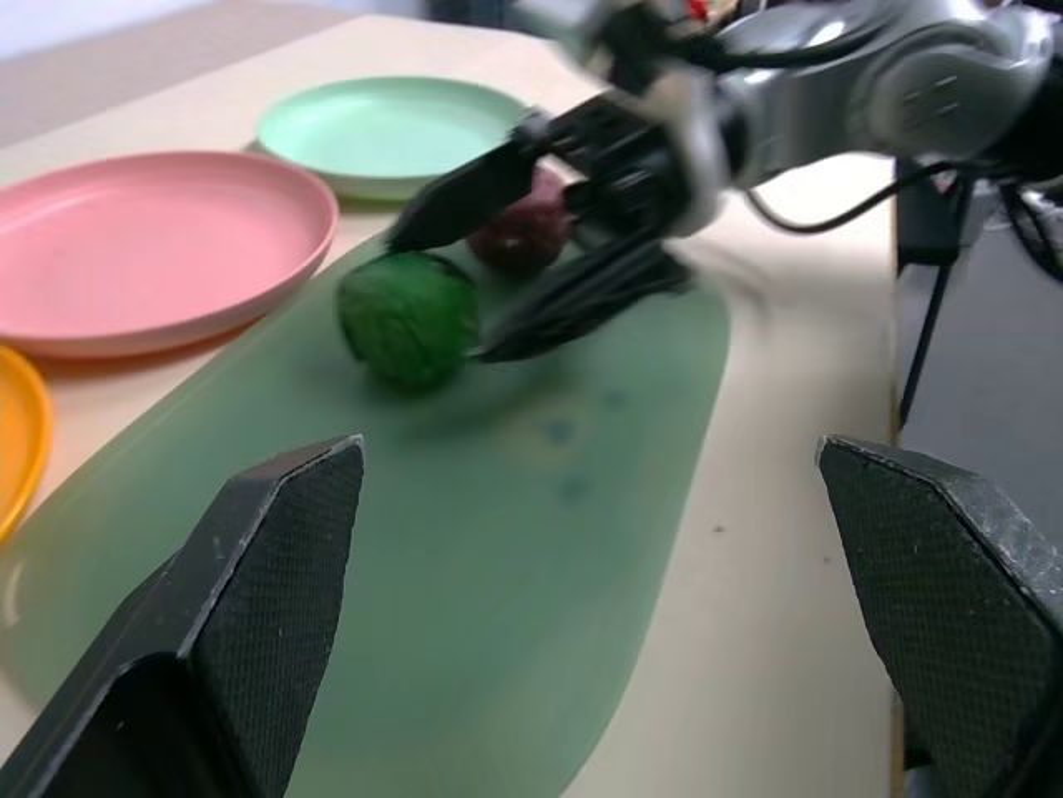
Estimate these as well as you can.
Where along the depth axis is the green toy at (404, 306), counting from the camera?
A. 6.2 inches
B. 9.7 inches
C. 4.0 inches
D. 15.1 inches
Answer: B. 9.7 inches
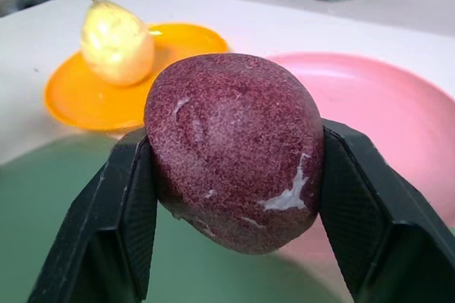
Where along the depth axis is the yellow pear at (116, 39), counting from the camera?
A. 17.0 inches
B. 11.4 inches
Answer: B. 11.4 inches
